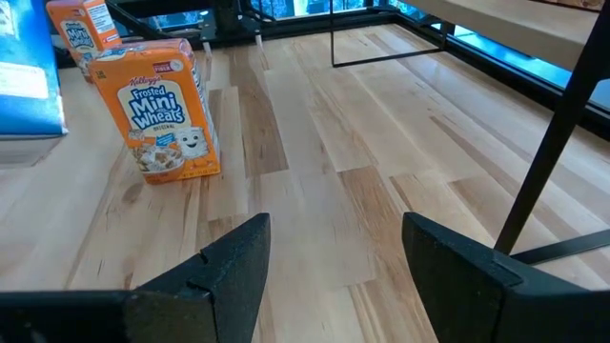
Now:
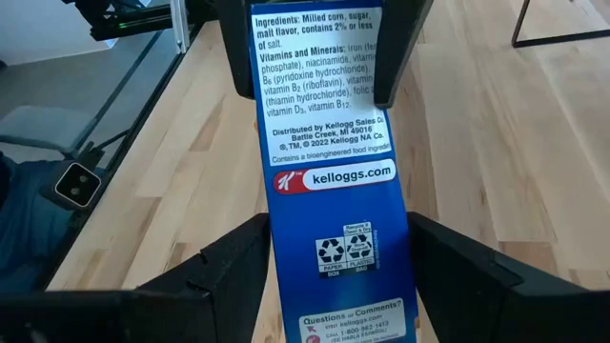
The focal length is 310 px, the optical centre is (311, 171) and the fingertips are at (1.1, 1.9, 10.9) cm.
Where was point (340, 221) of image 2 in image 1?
out of view
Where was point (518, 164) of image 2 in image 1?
[345, 125]
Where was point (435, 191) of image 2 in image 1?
[284, 153]
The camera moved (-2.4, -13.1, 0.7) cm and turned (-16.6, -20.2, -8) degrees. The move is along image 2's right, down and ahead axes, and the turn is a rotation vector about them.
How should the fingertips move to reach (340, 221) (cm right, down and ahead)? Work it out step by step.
In image 1: out of view, so can't triangulate
Estimated depth ≈ 8.5 cm
Right of the camera = (x - centre x) · depth / focal length = (340 - 311) · 8.5 / 310 = 0.8 cm
Down from the camera = (y - centre y) · depth / focal length = (221 - 171) · 8.5 / 310 = 1.4 cm
From the fingertips = (right, down, depth) - fingertips = (0.8, 1.4, 8.5) - (1.1, 1.9, 10.9) = (-0.3, -0.5, -2.4) cm
Between the fingers? maybe
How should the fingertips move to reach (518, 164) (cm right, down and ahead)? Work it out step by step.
In image 1: (345, 125)
Lens distortion: small
With the camera's turn undone = (345, 125) rotated by (16.6, 20.2, 8) degrees = (491, 29)
Shift in y = 29 - 164 = -135 px
Pixels from centre = 29 - 171 = -142 px
Depth = (focal length · move down - pixels from centre · move ahead) / shift = (310 · (-13.1) - (-142) · 0.7) / (-135) = (-4061 - (-99.4)) / (-135) = -3961.6 / (-135) = 29.3 cm
Right of the camera = (x - centre x) · depth / focal length = (518 - 311) · 29.3 / 310 = 19.6 cm
Down from the camera = (y - centre y) · depth / focal length = (164 - 171) · 29.3 / 310 = -0.7 cm
From the fingertips = (right, down, depth) - fingertips = (19.6, -0.7, 29.3) - (1.1, 1.9, 10.9) = (18.5, -2.6, 18.4) cm
Between the fingers? no
